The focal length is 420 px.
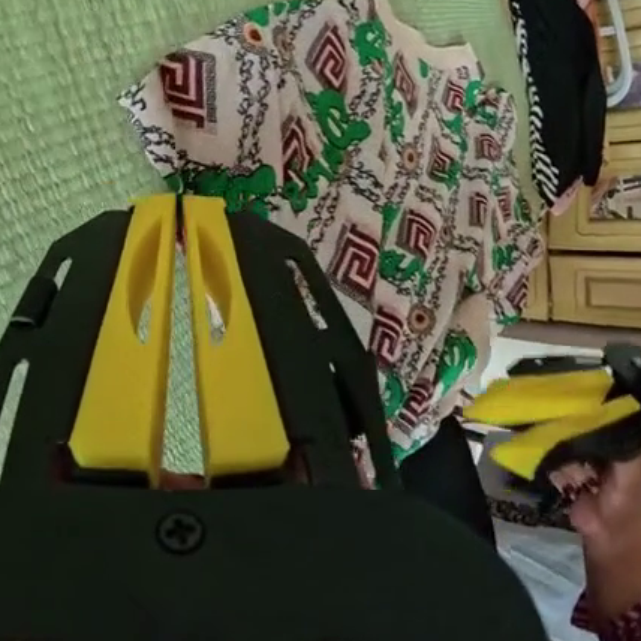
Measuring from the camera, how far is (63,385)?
0.216 feet

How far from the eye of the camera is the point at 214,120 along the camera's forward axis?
0.17 metres

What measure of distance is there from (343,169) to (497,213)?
33.1 cm

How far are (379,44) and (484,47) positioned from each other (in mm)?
349

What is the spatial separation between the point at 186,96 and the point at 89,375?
0.472 ft

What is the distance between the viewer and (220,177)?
0.603ft

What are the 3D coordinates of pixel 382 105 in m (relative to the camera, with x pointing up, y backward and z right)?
(0.148, -0.280, 0.052)

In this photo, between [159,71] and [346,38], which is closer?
[159,71]

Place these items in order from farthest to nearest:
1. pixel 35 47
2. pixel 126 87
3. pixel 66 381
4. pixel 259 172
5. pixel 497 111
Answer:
pixel 497 111
pixel 259 172
pixel 126 87
pixel 35 47
pixel 66 381

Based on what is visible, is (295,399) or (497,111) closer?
(295,399)

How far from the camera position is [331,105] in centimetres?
23.8

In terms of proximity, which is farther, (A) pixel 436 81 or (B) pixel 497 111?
(B) pixel 497 111

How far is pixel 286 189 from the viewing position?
21.6 centimetres

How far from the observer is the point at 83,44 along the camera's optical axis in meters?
0.12

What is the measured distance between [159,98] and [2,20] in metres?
0.07

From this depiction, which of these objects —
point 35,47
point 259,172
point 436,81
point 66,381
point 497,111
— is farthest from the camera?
point 497,111

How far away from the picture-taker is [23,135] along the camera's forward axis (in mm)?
111

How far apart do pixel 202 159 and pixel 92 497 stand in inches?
6.25

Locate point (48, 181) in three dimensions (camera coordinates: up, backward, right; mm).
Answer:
(48, -123, -97)

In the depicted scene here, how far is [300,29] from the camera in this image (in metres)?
0.21

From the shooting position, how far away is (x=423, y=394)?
368 millimetres

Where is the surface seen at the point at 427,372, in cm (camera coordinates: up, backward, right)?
(-4.5, -36.5, 9.1)

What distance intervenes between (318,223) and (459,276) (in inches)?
7.85
